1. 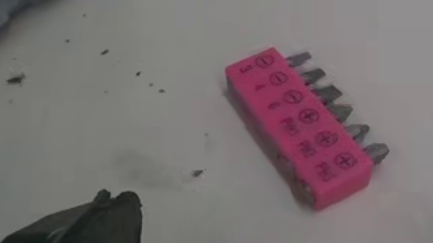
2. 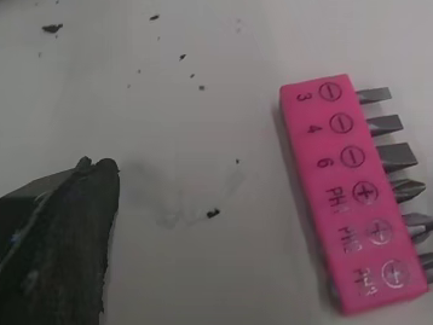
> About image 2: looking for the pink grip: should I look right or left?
right
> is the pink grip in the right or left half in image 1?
right
